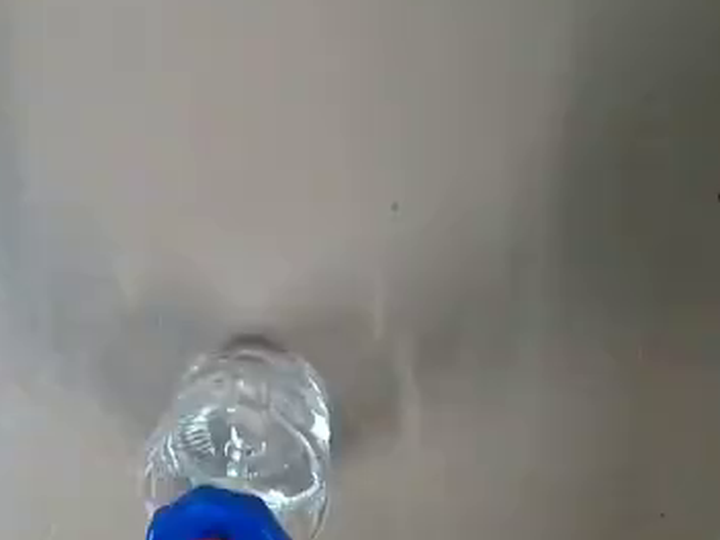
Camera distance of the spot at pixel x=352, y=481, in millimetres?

283 mm

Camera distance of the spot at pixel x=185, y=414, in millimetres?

221 mm

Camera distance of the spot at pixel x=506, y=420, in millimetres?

281 mm

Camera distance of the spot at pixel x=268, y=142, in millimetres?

260 mm

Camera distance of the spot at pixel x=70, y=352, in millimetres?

270 mm

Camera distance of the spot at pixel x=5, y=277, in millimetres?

264 mm

